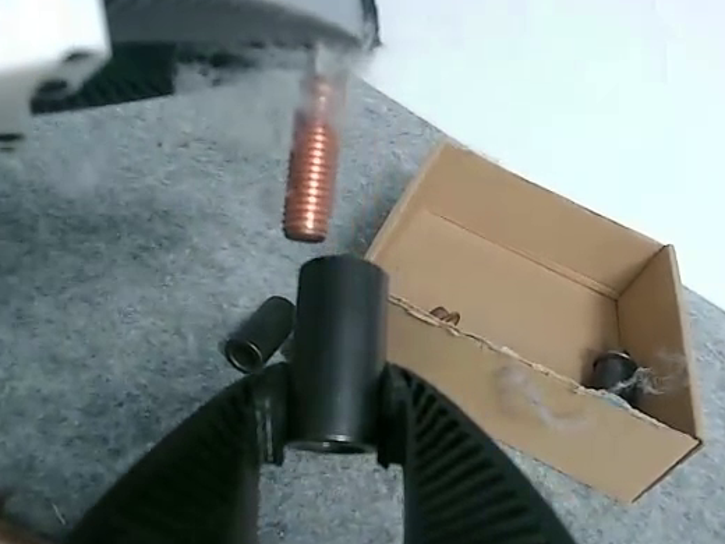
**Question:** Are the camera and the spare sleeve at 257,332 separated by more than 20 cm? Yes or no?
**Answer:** Yes.

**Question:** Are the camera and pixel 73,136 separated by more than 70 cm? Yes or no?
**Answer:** No.

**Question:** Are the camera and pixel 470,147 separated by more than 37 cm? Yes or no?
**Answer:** Yes.

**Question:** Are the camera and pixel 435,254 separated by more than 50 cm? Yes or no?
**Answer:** No.

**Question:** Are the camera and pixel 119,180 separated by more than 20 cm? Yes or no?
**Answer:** Yes.

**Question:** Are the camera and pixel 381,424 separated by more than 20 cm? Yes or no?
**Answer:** No.

